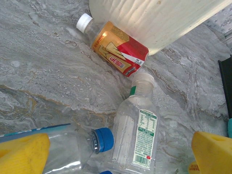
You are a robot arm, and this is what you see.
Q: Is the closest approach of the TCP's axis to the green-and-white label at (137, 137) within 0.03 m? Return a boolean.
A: false
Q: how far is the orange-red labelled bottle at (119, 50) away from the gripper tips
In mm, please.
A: Approximately 173 mm.
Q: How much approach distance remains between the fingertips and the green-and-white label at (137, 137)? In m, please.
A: 0.069 m more.
